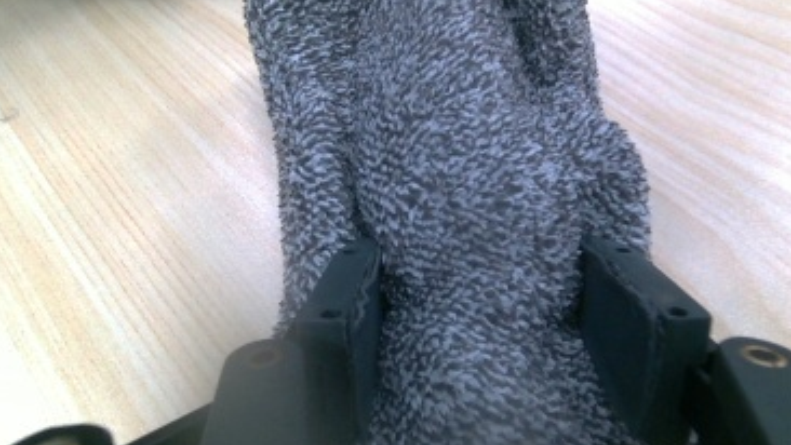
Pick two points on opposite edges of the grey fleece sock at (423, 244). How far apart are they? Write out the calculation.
Real size ≈ 7.5 cm
Opposite edges: (285, 258), (646, 223)
Apparent size = √((646 - 285)² + (258 - 223)²) = 363 px
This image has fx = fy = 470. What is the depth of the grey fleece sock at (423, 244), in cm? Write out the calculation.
Distance from the camera = focal length × real size / apparent size = 470 × 7.5 / 363 = 9.7 cm
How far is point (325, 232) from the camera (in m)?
0.096
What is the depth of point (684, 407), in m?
0.071
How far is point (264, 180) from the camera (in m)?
0.133
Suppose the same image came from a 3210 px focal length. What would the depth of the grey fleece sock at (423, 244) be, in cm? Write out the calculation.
Distance from the camera = focal length × real size / apparent size = 3210 × 7.5 / 363 = 66.3 cm
